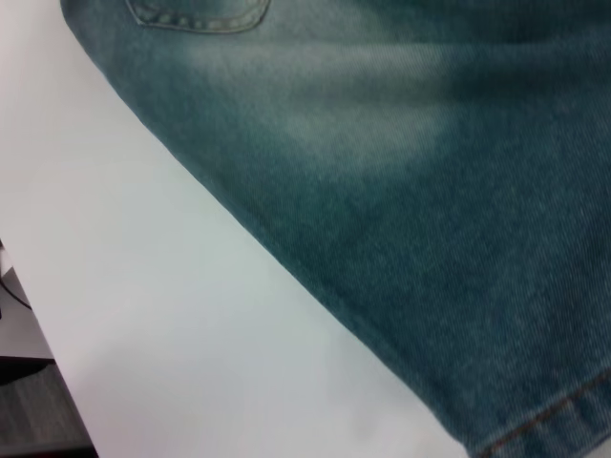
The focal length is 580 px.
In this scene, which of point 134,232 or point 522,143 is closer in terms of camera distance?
point 522,143

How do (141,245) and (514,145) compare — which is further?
(141,245)

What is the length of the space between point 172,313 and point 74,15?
188 millimetres

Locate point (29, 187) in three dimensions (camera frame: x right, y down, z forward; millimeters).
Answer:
(-167, -26, 345)

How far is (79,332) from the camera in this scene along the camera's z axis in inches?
11.83

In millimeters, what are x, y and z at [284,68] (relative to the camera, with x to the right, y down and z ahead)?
(-13, -77, 275)

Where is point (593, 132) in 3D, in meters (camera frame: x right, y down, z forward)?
(0.103, -0.036, 0.214)

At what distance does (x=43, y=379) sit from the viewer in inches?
51.13

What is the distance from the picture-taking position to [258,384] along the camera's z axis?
0.249 m

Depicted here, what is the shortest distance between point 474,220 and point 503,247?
1.5 centimetres

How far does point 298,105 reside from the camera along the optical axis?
0.271 m

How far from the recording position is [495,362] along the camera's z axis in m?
0.207

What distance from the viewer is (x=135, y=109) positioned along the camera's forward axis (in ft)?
1.027

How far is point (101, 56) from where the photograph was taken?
32.6cm

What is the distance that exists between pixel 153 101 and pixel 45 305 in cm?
12.5

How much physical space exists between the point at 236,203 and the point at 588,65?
157mm

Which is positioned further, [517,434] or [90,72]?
[90,72]

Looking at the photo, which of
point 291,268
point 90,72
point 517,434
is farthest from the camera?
point 90,72

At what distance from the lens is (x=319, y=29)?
27.6 centimetres

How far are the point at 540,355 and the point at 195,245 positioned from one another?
16.1 centimetres

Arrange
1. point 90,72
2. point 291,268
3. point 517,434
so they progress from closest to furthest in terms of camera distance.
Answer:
point 517,434
point 291,268
point 90,72

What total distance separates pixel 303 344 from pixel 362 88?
115 millimetres

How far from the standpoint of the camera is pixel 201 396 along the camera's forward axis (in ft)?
0.854
